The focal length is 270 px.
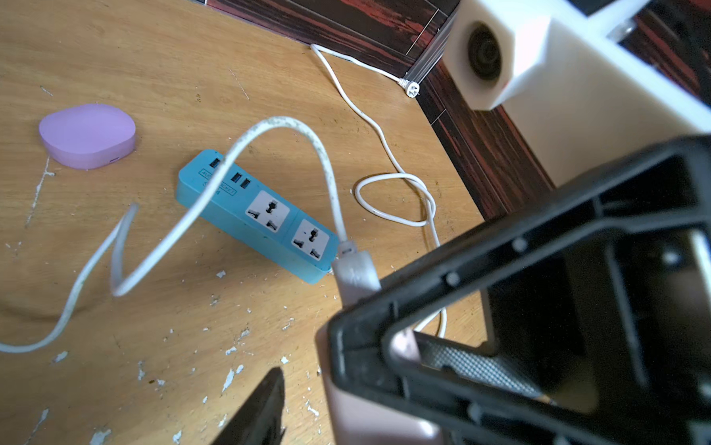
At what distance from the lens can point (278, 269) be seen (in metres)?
0.269

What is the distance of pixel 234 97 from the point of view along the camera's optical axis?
349mm

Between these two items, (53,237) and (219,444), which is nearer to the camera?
(219,444)

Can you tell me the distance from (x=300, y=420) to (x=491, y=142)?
63.9cm

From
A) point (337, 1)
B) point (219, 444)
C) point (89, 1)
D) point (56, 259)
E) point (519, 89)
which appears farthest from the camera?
point (337, 1)

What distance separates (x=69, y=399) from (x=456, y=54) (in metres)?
0.267

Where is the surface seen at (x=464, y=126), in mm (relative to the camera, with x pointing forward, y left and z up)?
(673, -272, 223)

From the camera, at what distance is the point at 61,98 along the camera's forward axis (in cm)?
23.5

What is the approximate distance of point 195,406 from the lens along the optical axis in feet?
0.614

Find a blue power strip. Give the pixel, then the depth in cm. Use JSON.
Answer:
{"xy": [253, 213], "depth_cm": 25.0}

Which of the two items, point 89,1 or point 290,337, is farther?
point 89,1

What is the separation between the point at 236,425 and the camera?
7.1 centimetres

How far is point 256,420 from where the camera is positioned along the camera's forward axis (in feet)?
0.245

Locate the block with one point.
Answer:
[377, 423]

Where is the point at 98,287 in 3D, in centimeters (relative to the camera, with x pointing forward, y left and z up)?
(18.9, 18.3, -4.3)

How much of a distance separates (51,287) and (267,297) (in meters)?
0.143

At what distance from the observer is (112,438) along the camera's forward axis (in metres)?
0.159

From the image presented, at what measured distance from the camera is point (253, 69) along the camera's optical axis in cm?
39.6

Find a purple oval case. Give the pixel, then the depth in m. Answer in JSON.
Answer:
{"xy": [87, 134], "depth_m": 0.211}

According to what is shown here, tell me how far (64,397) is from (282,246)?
0.161 metres
